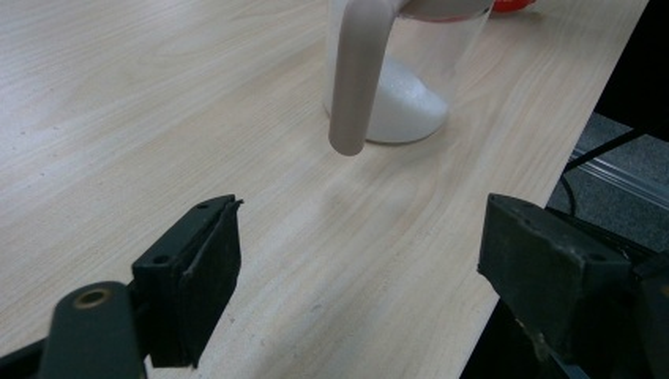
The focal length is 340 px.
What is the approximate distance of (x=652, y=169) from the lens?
0.973 metres

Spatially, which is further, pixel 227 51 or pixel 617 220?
pixel 617 220

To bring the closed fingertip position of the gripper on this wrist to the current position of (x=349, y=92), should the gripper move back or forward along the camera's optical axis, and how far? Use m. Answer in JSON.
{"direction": "forward", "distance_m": 0.023}

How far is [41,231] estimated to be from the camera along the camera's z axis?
15.0 centimetres

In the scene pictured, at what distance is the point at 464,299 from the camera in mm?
147

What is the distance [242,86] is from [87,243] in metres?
0.126

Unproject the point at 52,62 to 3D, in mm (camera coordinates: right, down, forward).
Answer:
(-183, -83, 220)

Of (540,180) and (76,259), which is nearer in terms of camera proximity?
(76,259)

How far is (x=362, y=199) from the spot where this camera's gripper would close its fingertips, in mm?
61

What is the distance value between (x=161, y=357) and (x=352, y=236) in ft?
0.344

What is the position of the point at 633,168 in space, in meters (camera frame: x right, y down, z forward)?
(0.858, -0.062, 0.976)

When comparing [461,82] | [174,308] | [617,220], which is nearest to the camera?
[174,308]

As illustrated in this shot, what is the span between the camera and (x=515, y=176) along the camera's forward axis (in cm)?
19.2

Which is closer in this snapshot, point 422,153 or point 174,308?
point 174,308

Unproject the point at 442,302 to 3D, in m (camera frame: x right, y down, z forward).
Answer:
(0.046, 0.048, 0.146)

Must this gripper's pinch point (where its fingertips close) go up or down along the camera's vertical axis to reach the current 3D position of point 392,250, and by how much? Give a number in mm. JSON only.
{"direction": "down", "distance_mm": 20}

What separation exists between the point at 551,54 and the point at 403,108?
183 mm

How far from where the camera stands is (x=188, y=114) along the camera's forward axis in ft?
0.660

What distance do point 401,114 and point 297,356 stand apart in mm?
127

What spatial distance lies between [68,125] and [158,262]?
0.581ft

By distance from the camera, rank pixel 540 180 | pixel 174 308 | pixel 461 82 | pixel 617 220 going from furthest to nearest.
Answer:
pixel 617 220 → pixel 461 82 → pixel 540 180 → pixel 174 308

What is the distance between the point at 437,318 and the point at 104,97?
0.220m

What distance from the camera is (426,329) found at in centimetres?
13.8

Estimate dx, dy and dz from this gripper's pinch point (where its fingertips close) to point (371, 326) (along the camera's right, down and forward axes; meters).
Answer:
(0.005, 0.047, 0.024)

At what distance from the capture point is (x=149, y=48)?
9.36 inches

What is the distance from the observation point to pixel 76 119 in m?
0.192

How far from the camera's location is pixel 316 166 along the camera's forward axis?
7.30 inches
